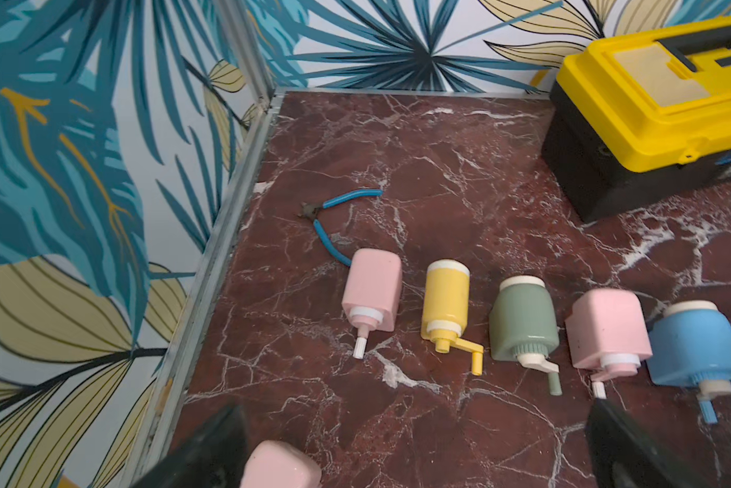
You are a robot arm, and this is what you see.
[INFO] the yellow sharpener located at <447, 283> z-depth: 36.4cm
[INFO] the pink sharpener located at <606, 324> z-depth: 35.3cm
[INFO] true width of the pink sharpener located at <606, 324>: 7.9cm
